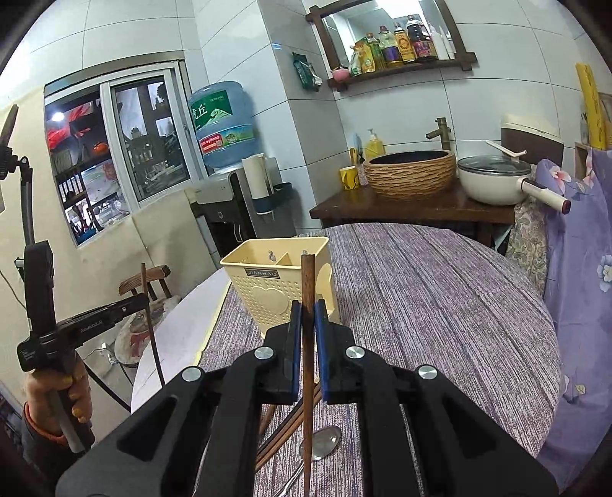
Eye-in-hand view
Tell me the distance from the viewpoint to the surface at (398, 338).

Seen from the camera, the surface at (398, 338) lies at a depth of 30.0 cm.

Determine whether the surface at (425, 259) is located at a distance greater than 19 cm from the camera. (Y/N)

Y

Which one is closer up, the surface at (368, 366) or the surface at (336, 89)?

Of the surface at (368, 366) and the surface at (336, 89), the lower depth value goes to the surface at (368, 366).

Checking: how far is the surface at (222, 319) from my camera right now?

In camera coordinates, the surface at (222, 319) has a depth of 44.1 cm.

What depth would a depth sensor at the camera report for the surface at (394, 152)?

The camera sees the surface at (394, 152) at a depth of 106.4 cm.

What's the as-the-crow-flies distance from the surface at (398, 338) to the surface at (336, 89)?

Measured point to point, the surface at (398, 338) and the surface at (336, 89) are 122.4 cm apart.

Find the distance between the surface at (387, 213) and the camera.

The distance between the lens and the surface at (387, 213) is 76.4 cm.

